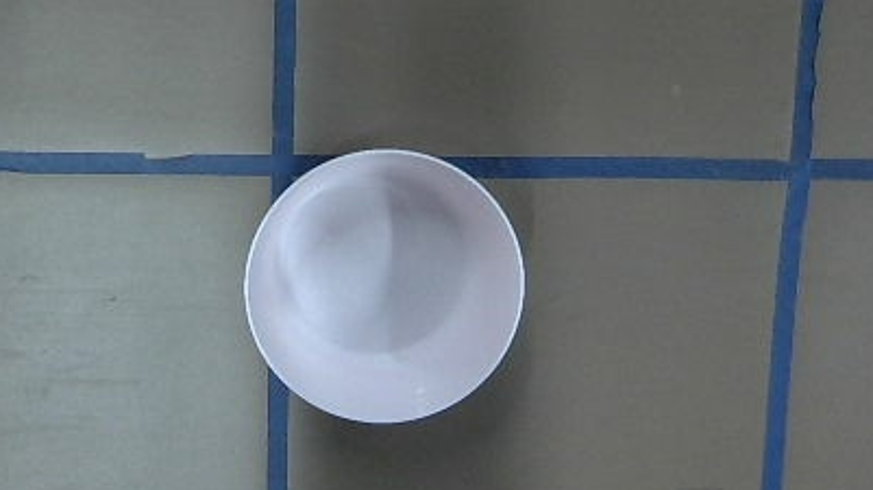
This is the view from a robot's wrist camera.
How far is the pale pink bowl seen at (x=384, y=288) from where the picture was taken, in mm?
470 mm
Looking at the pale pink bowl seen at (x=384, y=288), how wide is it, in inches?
4.7 in
